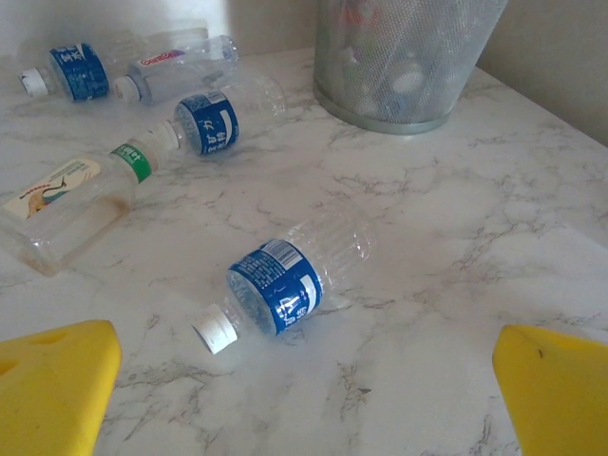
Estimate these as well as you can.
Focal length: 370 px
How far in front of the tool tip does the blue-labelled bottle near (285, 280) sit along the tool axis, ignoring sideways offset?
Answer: 14.3 centimetres
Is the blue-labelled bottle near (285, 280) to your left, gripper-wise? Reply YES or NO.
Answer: YES
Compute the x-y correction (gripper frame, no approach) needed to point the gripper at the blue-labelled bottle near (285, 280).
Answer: 1.6 centimetres to the left and 9.2 centimetres down
